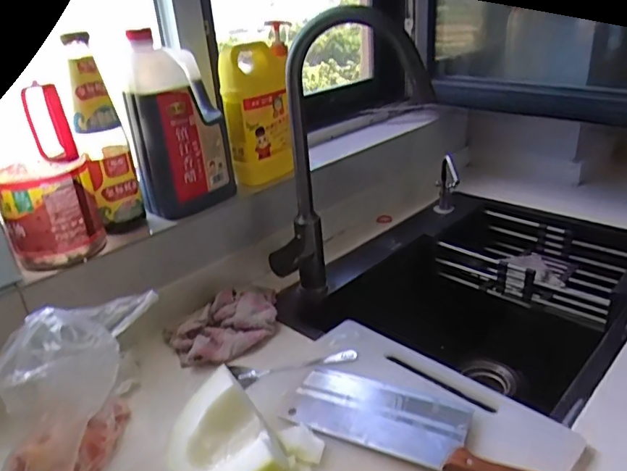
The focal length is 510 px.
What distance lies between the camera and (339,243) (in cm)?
104.8

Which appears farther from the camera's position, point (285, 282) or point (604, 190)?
point (604, 190)

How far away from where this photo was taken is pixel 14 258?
0.645 meters

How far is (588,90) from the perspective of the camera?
935mm

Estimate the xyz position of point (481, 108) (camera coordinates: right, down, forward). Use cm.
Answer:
(38.6, -29.1, 117.0)

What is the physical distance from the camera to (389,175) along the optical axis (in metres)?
1.176

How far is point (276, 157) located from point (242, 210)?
0.114m

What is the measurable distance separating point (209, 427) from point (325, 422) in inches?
5.03

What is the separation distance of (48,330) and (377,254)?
58.2cm

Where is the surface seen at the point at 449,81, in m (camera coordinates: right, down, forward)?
(0.309, -0.351, 1.163)

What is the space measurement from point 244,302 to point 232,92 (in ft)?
1.119

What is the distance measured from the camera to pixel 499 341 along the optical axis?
40.63 inches

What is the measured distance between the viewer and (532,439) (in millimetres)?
533

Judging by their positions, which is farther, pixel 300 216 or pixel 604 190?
pixel 604 190

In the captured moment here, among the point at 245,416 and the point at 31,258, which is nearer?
the point at 245,416

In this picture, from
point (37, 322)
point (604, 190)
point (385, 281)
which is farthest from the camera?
point (604, 190)

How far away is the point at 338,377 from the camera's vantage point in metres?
0.619

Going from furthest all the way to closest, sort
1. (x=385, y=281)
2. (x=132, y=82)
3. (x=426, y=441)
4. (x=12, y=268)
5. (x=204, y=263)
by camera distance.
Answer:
(x=385, y=281) → (x=204, y=263) → (x=132, y=82) → (x=12, y=268) → (x=426, y=441)

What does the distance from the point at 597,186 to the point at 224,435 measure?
3.440ft

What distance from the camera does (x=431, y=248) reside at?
99.5 cm

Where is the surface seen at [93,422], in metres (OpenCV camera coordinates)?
(-0.240, 0.204, 0.557)

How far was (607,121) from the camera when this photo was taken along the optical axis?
3.274 feet

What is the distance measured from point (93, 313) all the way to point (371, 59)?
3.389ft
